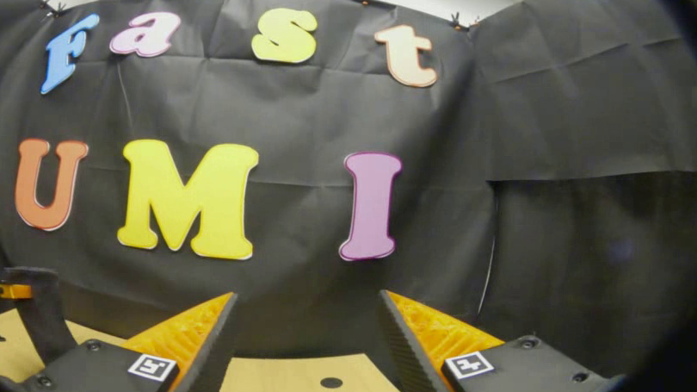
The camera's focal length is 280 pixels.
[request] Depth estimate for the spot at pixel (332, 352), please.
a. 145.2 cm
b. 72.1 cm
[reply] b
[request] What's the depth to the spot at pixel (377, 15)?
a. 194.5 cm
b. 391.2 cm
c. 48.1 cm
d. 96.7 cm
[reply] d
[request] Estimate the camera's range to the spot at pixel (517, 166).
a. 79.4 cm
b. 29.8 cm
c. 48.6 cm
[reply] a
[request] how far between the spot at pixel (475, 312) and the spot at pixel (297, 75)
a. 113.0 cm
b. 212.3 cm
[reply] a
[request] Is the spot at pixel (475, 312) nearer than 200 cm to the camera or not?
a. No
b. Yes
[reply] b
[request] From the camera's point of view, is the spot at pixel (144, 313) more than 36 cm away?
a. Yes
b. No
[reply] a
